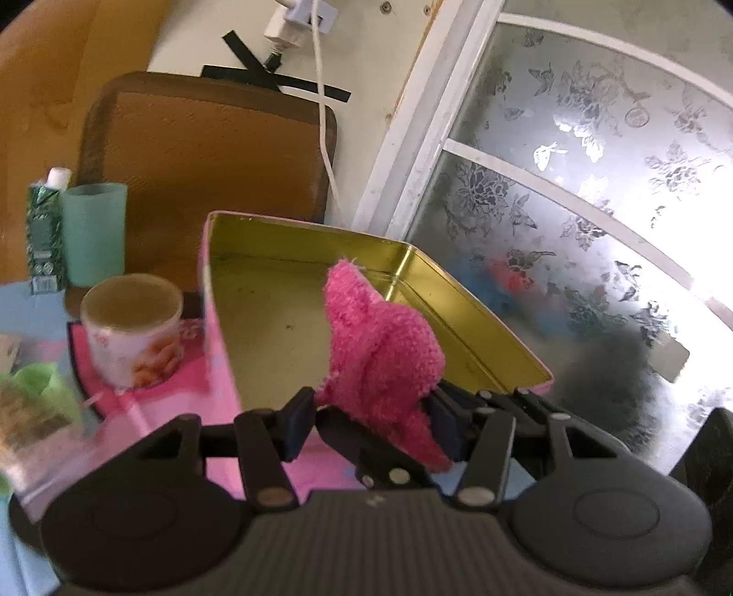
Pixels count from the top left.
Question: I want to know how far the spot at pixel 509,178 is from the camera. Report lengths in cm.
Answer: 46.5 centimetres

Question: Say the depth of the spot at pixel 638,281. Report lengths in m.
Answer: 0.349 metres

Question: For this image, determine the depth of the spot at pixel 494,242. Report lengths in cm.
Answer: 50.1 centimetres

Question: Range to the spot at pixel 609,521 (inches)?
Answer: 1.7 inches

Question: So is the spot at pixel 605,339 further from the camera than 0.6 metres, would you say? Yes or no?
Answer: No

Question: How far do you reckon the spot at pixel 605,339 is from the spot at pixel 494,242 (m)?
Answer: 0.225 metres

